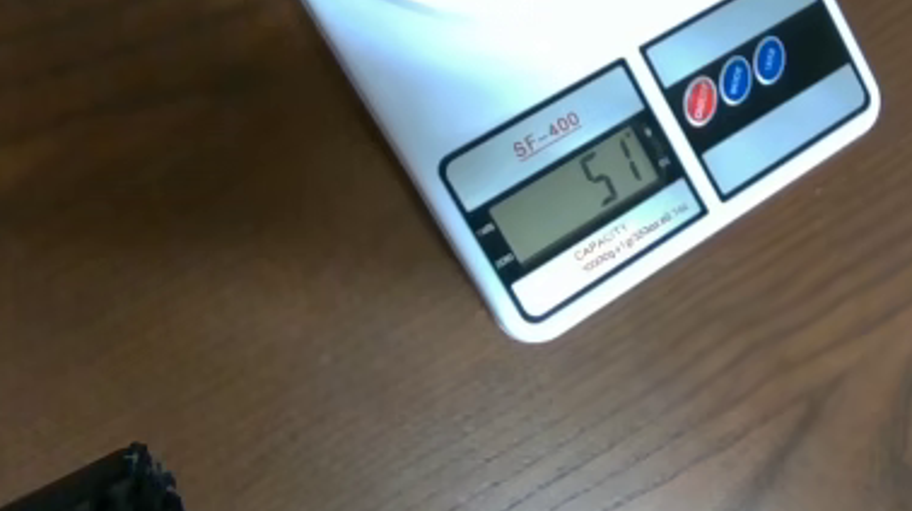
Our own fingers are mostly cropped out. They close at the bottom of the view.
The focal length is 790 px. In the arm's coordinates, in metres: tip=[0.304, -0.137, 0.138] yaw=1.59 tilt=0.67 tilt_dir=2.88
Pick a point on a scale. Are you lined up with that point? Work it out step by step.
Scale: pixel (609, 100)
Going straight down, the gripper lands at: (449, 428)
Offset right in the image ≈ 0.043 m
Offset up in the image ≈ 0.098 m
Image right, in the arm's axes = (cos(yaw), sin(yaw)) = (cos(1.59), sin(1.59)) = (-0.019, 1.000)
Image up, in the arm's axes = (-sin(yaw), cos(yaw)) = (-1.000, -0.019)
Move = offset right × image right + offset up × image up = 0.043 × (-0.019, 1.000) + 0.098 × (-1.000, -0.019) = (-0.099, 0.041) m
New position = tip + move = (0.304, -0.137) + (-0.099, 0.041) = (0.205, -0.096) m
Length of the move = √((-0.099)² + 0.041²) = 0.107 m
Lined up (within 0.02 m)? 0.107 ≥ 0.02, so no
